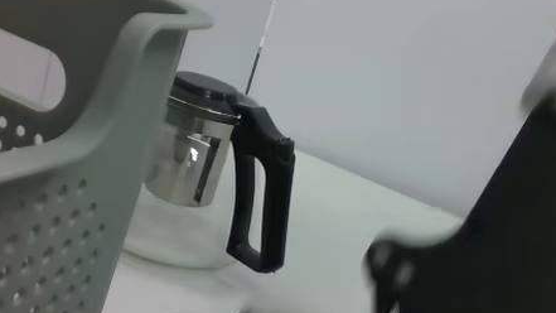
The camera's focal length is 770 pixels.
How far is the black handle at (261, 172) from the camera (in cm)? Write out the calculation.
Physical size ≈ 10.8 cm
Edge pixels: (259, 272), (263, 109)
Apparent size = √((263 - 259)² + (272 - 109)²) = 163 px
Depth = focal length × physical size / apparent size = 770 × 10.8 / 163 = 51.0 cm
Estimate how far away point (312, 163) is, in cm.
88.9
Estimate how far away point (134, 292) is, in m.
0.474
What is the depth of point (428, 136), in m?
0.883
